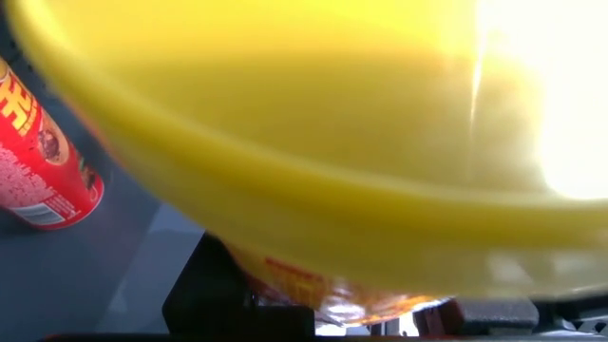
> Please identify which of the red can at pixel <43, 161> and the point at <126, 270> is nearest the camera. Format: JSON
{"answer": "red can at pixel <43, 161>"}
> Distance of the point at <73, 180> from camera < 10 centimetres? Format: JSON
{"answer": false}
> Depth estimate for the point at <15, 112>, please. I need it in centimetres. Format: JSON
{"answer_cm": 19.0}
